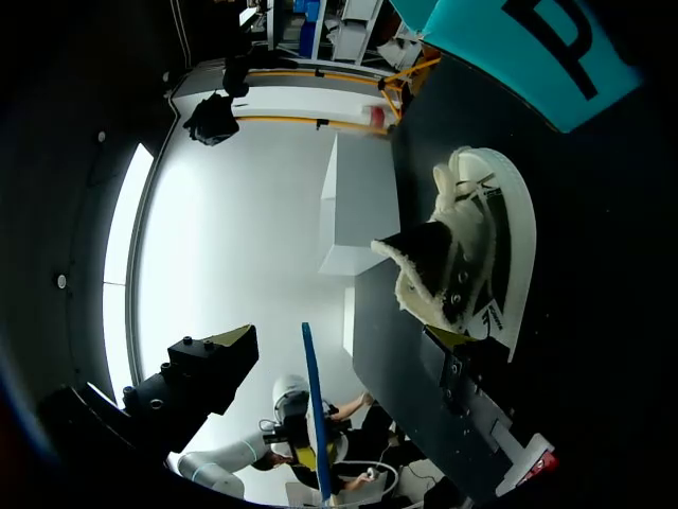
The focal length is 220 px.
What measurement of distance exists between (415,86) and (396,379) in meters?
2.254

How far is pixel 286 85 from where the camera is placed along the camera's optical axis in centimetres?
166.3

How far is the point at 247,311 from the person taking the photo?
1.537 m

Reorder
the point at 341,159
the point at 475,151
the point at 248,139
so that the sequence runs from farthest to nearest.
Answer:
the point at 248,139
the point at 341,159
the point at 475,151

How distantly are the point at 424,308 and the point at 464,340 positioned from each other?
136 mm

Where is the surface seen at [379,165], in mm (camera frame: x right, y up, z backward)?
(93, 199, -490)

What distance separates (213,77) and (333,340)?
2.798m

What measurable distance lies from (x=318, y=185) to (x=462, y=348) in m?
1.774

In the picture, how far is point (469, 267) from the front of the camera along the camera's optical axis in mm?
153

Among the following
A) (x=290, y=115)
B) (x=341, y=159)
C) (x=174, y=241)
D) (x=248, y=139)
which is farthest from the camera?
(x=290, y=115)

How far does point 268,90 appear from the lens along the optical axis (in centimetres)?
168.2

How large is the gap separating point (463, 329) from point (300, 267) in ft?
5.059

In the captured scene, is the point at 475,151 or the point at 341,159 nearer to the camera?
the point at 475,151

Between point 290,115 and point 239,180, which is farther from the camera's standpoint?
point 290,115

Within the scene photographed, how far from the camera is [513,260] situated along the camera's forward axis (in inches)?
5.72

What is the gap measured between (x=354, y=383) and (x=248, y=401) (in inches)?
35.02

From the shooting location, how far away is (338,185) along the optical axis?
0.451 metres

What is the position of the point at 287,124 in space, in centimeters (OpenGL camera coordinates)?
(-47.8, 115.9, -177.8)

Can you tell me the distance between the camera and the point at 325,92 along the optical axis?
5.816ft

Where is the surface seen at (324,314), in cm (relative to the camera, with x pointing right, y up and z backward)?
(-11.2, -46.9, -161.9)

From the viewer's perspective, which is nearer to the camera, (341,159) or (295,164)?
(341,159)

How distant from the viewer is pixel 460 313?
0.148 metres

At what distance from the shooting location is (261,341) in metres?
1.518
